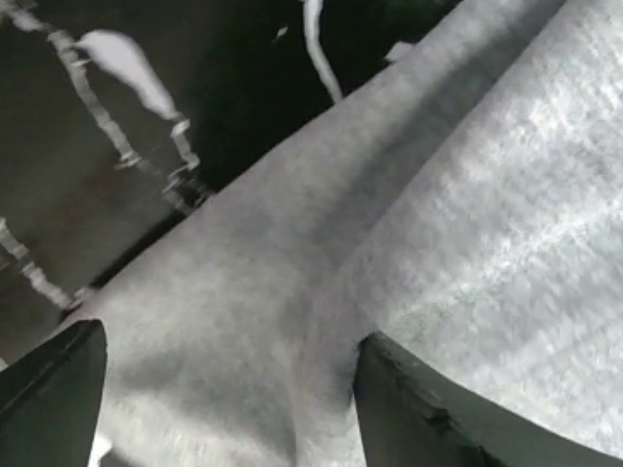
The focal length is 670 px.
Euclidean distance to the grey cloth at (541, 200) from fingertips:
73 mm
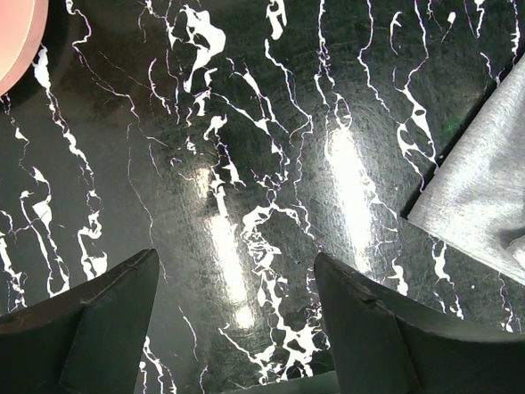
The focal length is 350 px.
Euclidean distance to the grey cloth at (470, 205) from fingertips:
195 mm
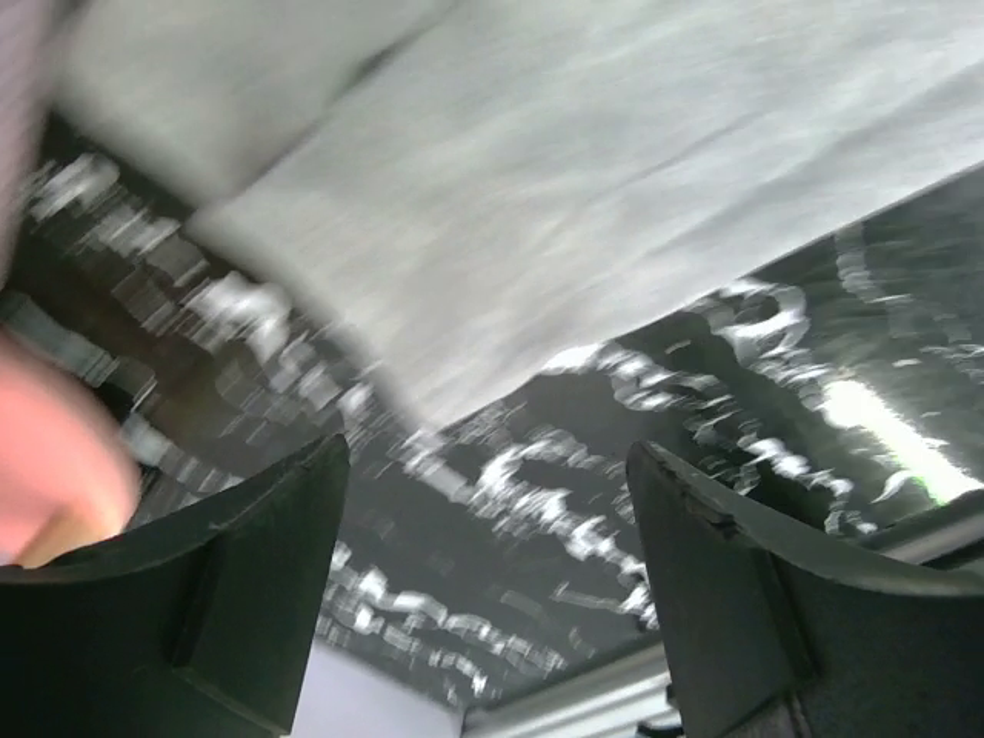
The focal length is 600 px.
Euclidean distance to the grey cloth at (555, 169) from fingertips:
105 mm
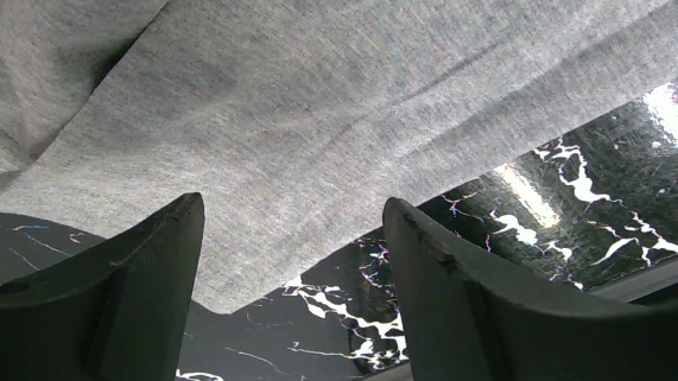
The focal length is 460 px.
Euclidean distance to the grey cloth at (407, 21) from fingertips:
69 mm
